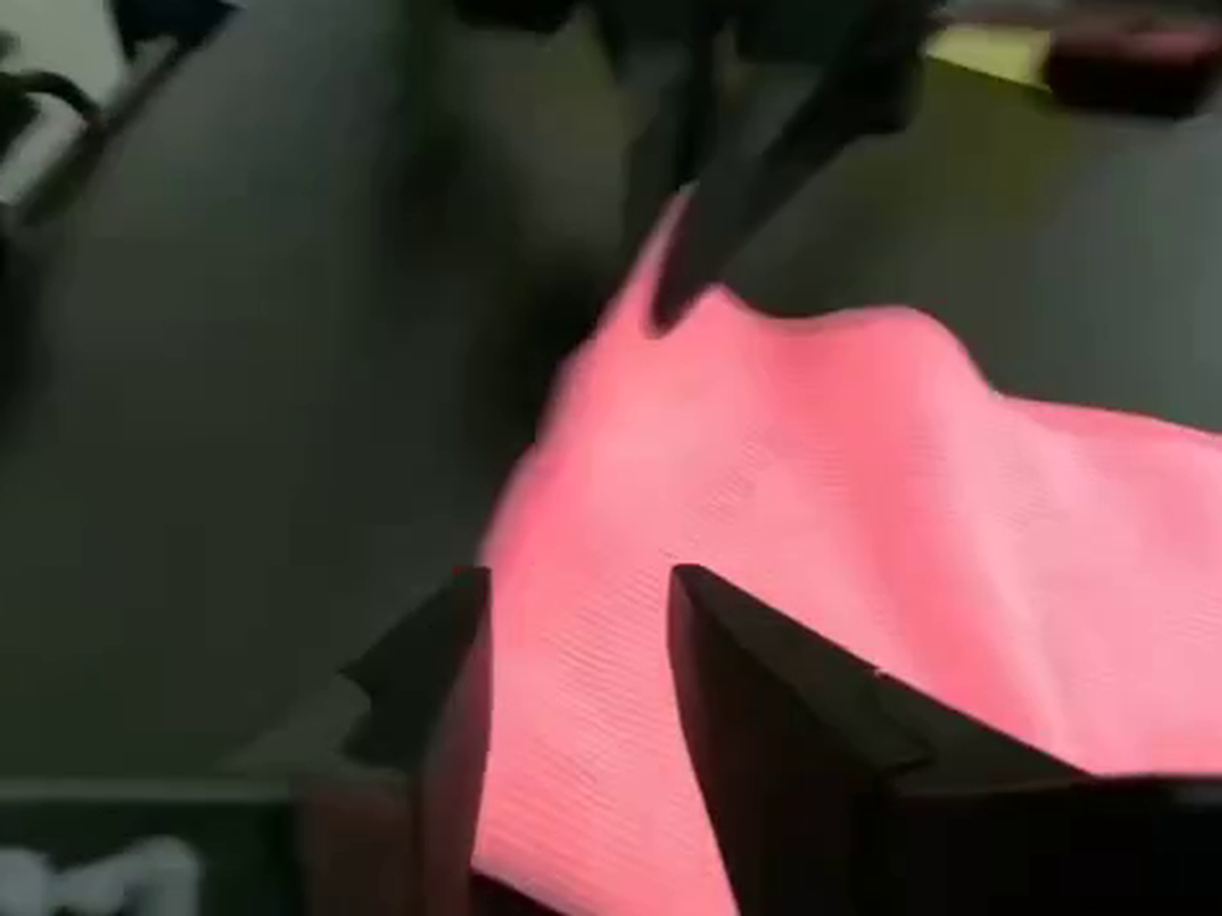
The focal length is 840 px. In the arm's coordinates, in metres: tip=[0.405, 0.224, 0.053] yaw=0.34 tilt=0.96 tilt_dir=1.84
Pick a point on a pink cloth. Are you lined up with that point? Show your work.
Pink cloth: at (1050, 554)
Spot straight below the gripper: (526, 719)
Offset right in the image ≈ 0.124 m
Offset up in the image ≈ 0.045 m
Image right, in the arm's axes = (cos(yaw), sin(yaw)) = (cos(0.34), sin(0.34)) = (0.943, 0.333)
Image up, in the arm's axes = (-sin(yaw), cos(yaw)) = (-0.333, 0.943)
Move = offset right × image right + offset up × image up = 0.124 × (0.943, 0.333) + 0.045 × (-0.333, 0.943) = (0.102, 0.084) m
Goal = tip + move = (0.405, 0.224) + (0.102, 0.084) = (0.507, 0.308) m
Length of the move = √(0.102² + 0.084²) = 0.132 m
Lined up (within 0.02 m)? 0.132 ≥ 0.02, so no
